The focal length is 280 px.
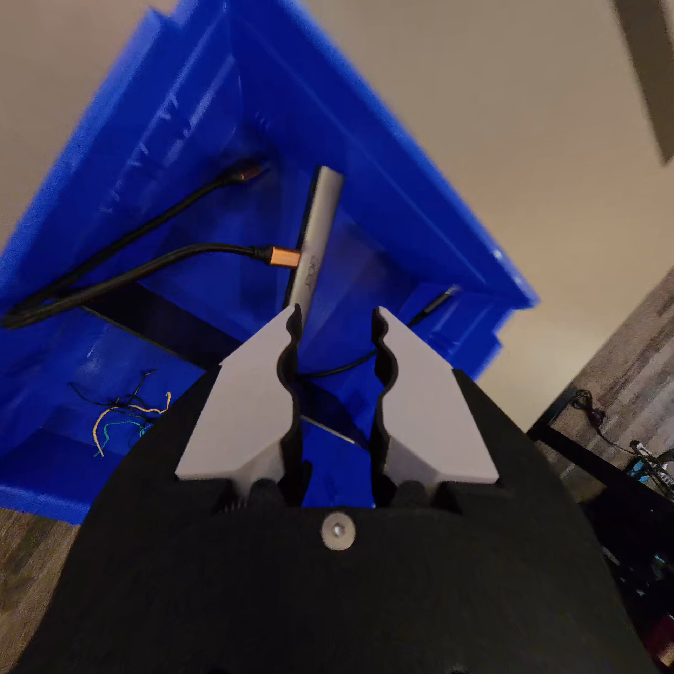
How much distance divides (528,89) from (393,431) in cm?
31.2

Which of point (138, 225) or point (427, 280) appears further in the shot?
point (427, 280)

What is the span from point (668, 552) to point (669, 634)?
4.806 feet

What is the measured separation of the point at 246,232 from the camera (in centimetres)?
20.7

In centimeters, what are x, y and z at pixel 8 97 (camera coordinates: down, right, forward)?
(-13.2, -18.1, 15.6)

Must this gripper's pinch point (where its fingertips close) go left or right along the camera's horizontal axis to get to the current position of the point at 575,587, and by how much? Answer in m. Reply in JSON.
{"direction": "right", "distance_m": 0.039}

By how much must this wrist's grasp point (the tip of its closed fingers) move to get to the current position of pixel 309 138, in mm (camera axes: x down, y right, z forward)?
(-100, -17, 12)

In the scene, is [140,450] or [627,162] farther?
[627,162]

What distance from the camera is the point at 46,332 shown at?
141 millimetres

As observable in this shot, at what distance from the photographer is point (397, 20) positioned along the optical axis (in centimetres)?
19.3

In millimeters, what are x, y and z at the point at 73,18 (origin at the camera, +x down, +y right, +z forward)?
(-173, -143, 153)

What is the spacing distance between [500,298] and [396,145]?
0.385 ft

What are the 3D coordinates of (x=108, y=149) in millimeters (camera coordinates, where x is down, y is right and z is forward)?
(-69, -84, 104)

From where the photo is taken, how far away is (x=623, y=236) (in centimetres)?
30.7

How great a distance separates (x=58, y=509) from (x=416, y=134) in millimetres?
364

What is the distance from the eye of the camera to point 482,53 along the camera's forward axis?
0.701ft

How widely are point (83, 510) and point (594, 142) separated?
50.9cm

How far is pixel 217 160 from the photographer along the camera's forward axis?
18.8cm

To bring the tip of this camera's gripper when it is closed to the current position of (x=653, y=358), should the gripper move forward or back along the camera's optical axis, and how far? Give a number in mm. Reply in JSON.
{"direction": "forward", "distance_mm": 1413}

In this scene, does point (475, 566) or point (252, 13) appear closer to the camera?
point (475, 566)

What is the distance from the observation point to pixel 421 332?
227 millimetres

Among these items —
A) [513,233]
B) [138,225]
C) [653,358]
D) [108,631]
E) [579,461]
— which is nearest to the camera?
[108,631]

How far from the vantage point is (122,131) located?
105 mm

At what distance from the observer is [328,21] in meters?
0.183

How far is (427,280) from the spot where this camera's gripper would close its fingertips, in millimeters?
121

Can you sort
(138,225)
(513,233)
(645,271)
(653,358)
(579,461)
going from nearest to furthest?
1. (138,225)
2. (513,233)
3. (645,271)
4. (579,461)
5. (653,358)

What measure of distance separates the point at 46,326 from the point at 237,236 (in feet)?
0.389
